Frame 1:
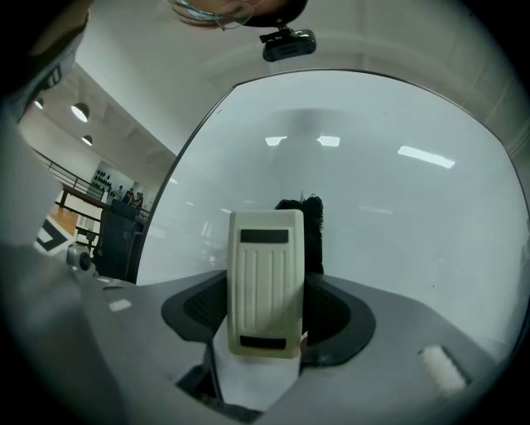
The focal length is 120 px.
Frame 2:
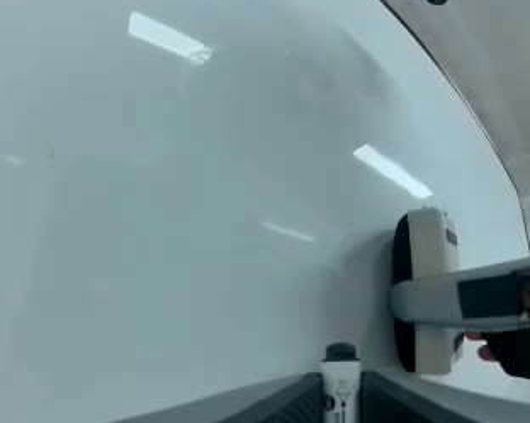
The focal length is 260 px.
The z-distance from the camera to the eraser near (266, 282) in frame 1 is 7.1 centimetres.
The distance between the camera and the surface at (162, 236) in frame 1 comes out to 18.3 centimetres.
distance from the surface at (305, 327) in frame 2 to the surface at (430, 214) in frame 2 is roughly 10.7 centimetres
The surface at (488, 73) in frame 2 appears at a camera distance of 184.1 centimetres.
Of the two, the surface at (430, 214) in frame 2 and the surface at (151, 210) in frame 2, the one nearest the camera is the surface at (151, 210) in frame 2.
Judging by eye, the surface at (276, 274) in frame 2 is 13.0 centimetres from the camera.
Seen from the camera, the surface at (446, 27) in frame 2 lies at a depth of 174.0 centimetres.
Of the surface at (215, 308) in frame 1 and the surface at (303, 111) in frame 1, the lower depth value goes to the surface at (215, 308) in frame 1.
